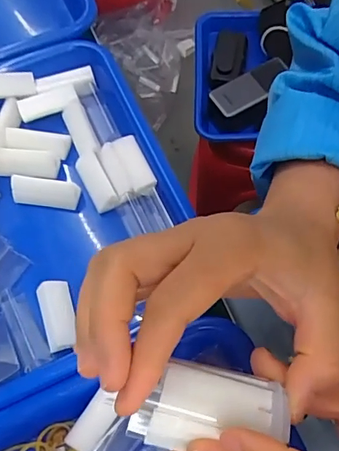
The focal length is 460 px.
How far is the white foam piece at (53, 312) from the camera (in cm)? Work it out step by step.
Edge pixels: (50, 280), (66, 350)
Physical size ≈ 4.7 cm
Size in pixels = √((66 - 50)² + (350 - 280)²) = 72 px
Distance = focal length × physical size / size in pixels = 460 × 4.7 / 72 = 30.0 cm
